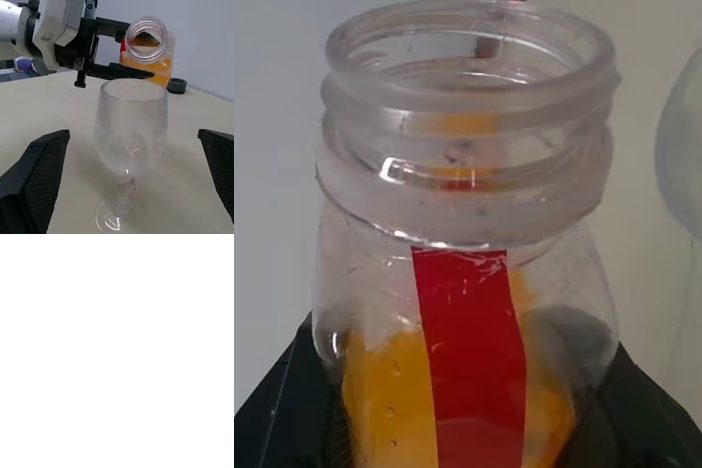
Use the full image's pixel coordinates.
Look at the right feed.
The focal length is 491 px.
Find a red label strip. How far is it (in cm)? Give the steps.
Position in the image: (462, 343)
Edges: (434, 408), (524, 400)
Size in pixels = sqrt((524 - 434)^2 + (408 - 400)^2) = 90 px
Real size: about 1.1 cm
Distance from the camera = focal length * real size / size in pixels = 491 * 1.1 / 90 = 6.0 cm
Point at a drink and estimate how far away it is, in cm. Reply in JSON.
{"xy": [387, 441], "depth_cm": 6.5}
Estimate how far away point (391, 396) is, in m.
0.063
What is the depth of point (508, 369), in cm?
6.1
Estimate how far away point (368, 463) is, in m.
0.070
